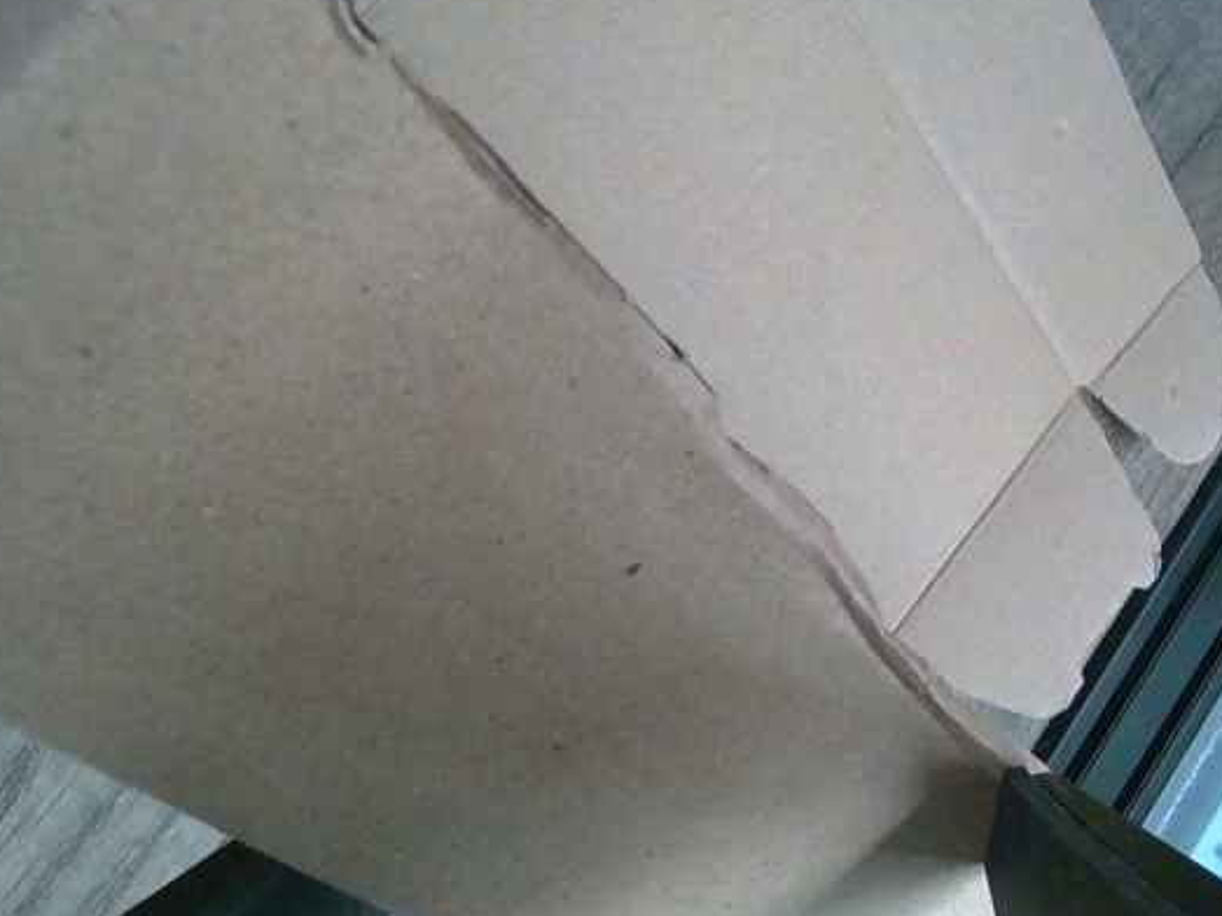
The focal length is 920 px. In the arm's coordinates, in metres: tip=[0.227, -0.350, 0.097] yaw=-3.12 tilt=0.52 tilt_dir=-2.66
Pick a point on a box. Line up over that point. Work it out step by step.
Box: pixel (564, 606)
Where the gripper would land: (690, 830)
Error right in the image ≈ -0.015 m
Error up in the image ≈ 0.028 m
Image right, in the arm's axes = (cos(yaw), sin(yaw)) = (cos(-3.12), sin(-3.12)) = (-1.000, -0.022)
Image up, in the arm's axes = (-sin(yaw), cos(yaw)) = (0.022, -1.000)
Move = error right × image right + error up × image up = -0.015 × (-1.000, -0.022) + 0.028 × (0.022, -1.000) = (0.016, -0.028) m
New position = tip + move = (0.227, -0.350) + (0.016, -0.028) = (0.243, -0.378) m
Distance to move = √(0.016² + (-0.028)²) = 0.032 m
Lined up before moving (within 0.02 m)? 0.032 ≥ 0.02, so no
